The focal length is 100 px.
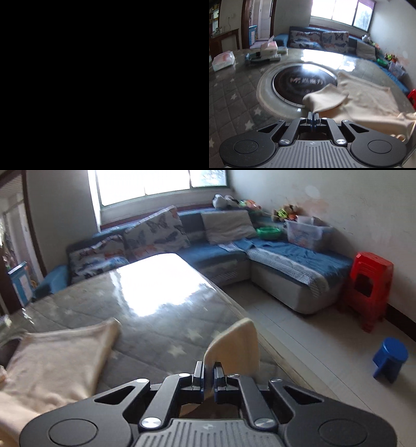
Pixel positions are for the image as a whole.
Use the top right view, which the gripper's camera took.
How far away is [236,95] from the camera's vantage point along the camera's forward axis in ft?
0.728

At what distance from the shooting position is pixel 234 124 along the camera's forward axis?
0.517 feet

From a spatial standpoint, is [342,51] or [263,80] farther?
[342,51]

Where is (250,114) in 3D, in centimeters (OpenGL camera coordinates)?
(-15.3, -5.8, -19.2)

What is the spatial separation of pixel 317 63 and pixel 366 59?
191.7cm

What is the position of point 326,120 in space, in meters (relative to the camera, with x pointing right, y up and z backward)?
(0.015, -0.032, -0.100)

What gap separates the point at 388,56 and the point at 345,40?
116.9 centimetres

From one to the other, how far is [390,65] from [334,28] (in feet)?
5.601

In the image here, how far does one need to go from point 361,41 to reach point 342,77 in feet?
7.151

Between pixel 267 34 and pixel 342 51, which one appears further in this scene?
pixel 267 34

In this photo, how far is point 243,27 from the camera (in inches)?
56.72

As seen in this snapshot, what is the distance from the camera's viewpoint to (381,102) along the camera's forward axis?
0.296 m

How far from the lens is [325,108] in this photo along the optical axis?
0.188 metres

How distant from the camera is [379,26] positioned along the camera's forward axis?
1845 mm

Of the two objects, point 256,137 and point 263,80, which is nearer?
point 256,137

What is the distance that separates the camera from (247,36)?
172.0cm

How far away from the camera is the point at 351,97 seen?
28.7 cm
